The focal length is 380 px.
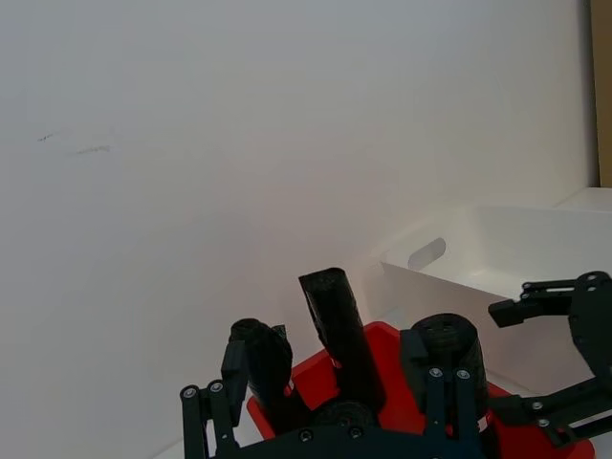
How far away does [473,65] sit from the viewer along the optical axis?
600mm

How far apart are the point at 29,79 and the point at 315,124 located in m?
0.30

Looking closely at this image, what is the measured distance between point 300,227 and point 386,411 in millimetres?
238

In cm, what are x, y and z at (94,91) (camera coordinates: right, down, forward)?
(-21.4, -13.3, 37.4)

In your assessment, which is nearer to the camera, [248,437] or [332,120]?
[248,437]

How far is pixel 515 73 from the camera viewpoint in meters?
0.65

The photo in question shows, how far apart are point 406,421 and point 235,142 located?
35.8cm

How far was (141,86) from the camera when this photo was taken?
15.44 inches

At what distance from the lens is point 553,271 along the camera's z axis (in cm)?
49.7

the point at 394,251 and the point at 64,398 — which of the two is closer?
the point at 64,398

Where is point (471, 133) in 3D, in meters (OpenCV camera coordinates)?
(0.270, -0.149, 0.617)

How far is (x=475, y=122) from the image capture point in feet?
2.03

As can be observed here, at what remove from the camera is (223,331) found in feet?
1.52

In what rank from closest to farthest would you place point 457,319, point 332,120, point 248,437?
point 457,319 < point 248,437 < point 332,120

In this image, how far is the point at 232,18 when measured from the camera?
16.72 inches

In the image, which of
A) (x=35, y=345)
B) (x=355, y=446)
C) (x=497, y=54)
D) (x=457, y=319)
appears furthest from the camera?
(x=497, y=54)

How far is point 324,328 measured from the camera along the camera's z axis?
1.220 feet

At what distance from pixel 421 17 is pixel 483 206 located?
0.946 ft

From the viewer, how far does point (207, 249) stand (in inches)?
17.46

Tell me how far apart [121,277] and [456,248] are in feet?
1.52

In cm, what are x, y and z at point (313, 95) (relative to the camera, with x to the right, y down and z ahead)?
(0.7, -16.4, 48.0)

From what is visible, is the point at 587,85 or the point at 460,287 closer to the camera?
the point at 460,287

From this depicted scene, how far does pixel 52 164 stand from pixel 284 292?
11.64 inches
